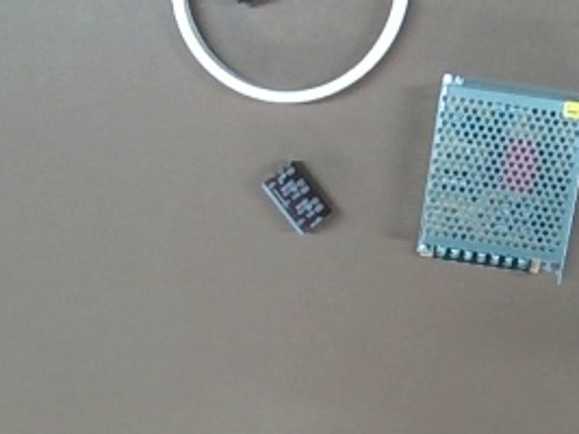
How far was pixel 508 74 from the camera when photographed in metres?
0.577

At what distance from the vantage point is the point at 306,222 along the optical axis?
59.5 cm

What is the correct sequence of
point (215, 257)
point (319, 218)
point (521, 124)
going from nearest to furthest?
1. point (521, 124)
2. point (319, 218)
3. point (215, 257)

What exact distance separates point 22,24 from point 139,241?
0.179 metres

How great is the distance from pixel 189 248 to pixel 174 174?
0.056 metres

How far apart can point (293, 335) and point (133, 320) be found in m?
0.124

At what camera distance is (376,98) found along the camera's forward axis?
595 millimetres

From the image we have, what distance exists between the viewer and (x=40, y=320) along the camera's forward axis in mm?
666

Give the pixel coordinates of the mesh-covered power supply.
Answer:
(504,179)

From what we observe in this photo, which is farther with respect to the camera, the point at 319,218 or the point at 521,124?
the point at 319,218

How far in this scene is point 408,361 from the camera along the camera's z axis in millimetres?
628

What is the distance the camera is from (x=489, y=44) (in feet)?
1.889

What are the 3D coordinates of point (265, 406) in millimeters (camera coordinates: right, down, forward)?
(-17, 146, 652)

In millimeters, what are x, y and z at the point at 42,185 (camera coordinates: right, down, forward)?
(-184, -24, 645)

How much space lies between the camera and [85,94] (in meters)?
0.626

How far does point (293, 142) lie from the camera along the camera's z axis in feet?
2.001

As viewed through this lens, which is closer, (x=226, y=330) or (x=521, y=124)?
(x=521, y=124)

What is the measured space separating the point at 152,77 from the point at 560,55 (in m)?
0.290
